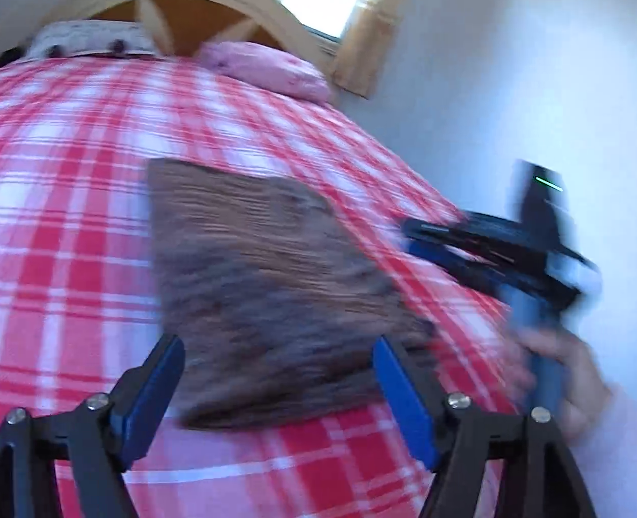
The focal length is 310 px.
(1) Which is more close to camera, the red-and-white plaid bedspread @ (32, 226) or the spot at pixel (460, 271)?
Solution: That's the red-and-white plaid bedspread @ (32, 226).
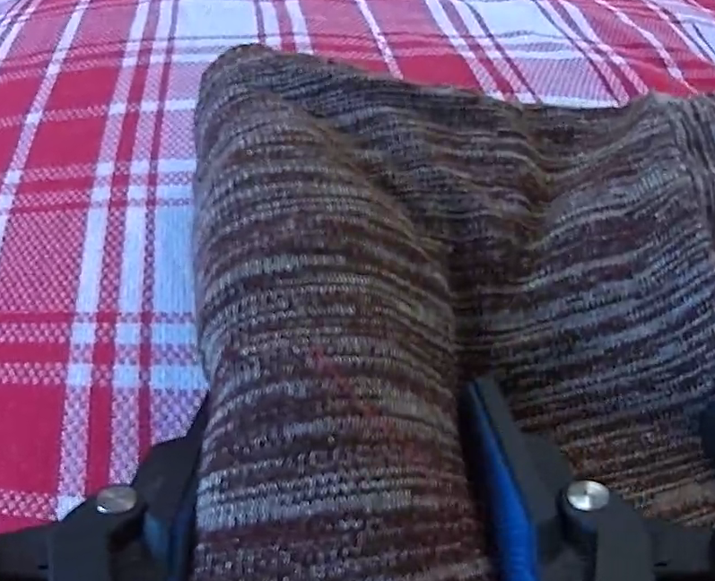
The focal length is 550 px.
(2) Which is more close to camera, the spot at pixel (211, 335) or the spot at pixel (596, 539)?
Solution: That's the spot at pixel (596, 539).
